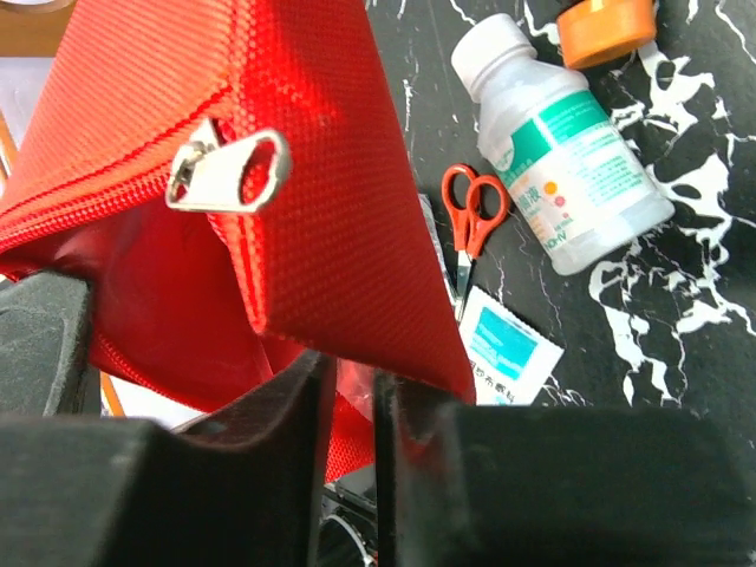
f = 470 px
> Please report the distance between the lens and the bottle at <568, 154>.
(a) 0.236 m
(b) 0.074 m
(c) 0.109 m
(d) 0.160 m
(d) 0.160 m
